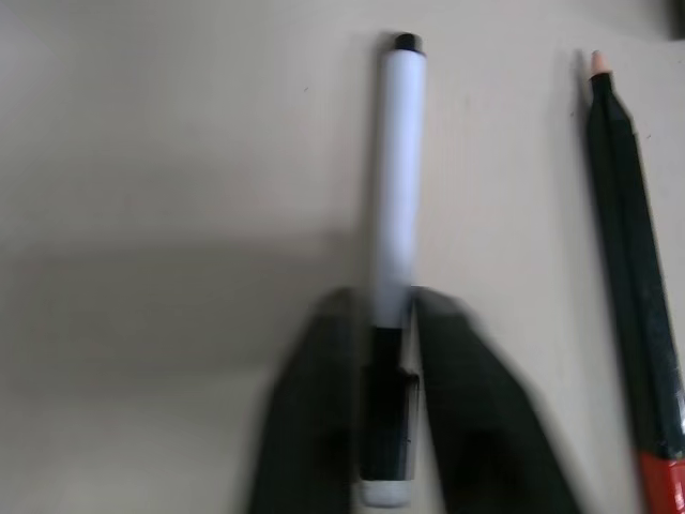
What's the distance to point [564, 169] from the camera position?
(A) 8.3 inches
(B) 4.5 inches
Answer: B
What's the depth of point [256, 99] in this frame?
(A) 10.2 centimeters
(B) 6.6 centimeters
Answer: A
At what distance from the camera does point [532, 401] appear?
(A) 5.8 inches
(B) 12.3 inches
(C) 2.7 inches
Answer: C
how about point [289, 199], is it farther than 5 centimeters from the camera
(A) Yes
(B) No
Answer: A
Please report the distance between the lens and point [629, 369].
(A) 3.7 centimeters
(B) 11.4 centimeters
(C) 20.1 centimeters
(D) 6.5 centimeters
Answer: B
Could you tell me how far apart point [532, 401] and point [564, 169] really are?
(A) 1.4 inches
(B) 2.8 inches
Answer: B
